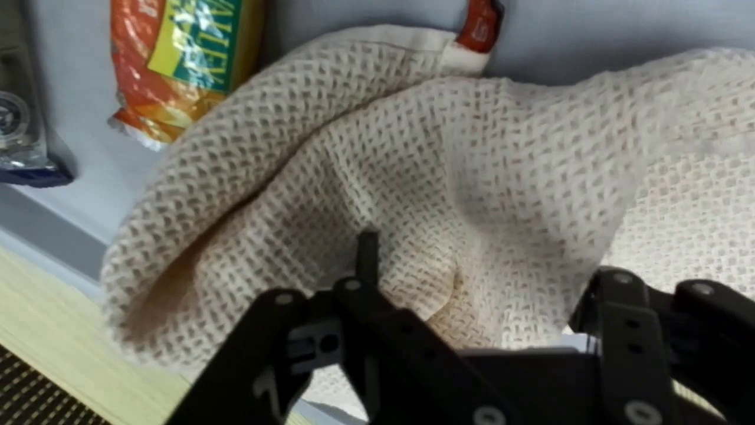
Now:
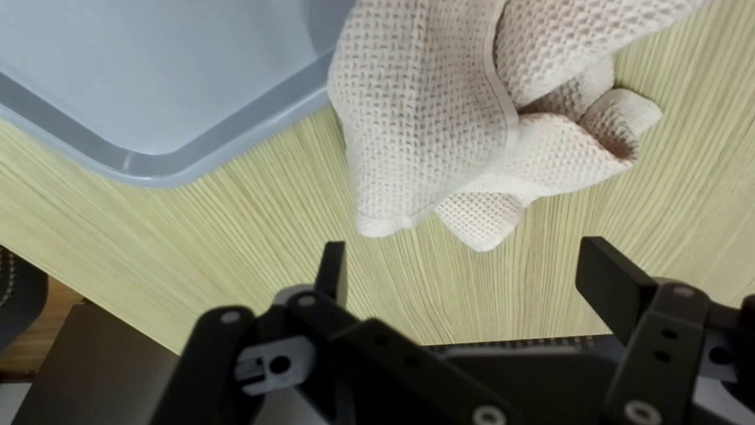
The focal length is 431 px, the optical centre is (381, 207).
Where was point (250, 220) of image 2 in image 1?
out of view
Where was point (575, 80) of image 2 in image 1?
out of view
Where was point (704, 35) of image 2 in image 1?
out of view
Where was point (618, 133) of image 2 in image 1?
out of view
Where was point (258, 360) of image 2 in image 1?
on the gripper
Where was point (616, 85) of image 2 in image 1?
out of view
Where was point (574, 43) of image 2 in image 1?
out of view
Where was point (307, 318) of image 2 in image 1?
on the gripper
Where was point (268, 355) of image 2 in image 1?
on the gripper
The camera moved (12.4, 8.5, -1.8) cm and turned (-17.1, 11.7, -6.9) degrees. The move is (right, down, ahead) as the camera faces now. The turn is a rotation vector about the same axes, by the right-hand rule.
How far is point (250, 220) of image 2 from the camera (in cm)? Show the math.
Same point in image 1: out of view, so can't triangulate
Estimated depth ≈ 38.0 cm
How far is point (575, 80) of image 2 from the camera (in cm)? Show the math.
Same point in image 1: out of view, so can't triangulate
Estimated depth ≈ 24.5 cm
